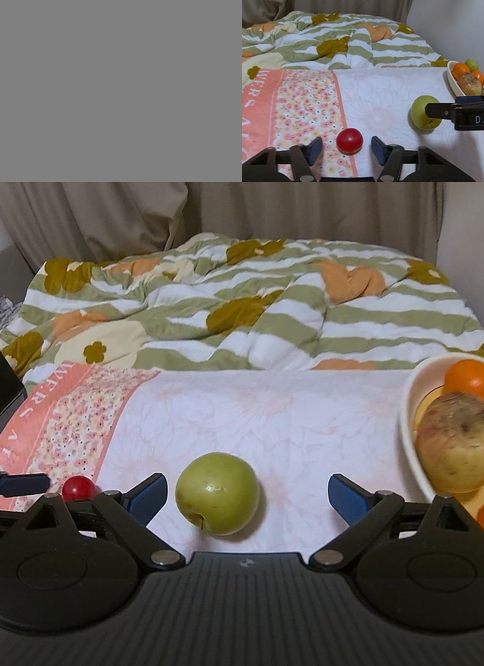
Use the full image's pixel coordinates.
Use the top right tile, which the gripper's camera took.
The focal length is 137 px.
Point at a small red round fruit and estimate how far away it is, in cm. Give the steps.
Location: (349, 140)
Edges: (335, 141), (363, 141)
Span in pixels = 363 − 335 = 28 px
Physical span ≈ 3.3 cm
Distance from the camera = focal length × physical span / span in pixels = 137 × 3.3 / 28 = 16.1 cm
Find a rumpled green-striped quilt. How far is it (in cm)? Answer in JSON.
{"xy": [314, 41], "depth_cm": 63.3}
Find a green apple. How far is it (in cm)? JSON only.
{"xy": [422, 112], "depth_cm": 17.3}
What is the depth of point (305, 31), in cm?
74.6
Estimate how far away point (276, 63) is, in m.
0.518
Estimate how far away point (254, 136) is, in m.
0.164
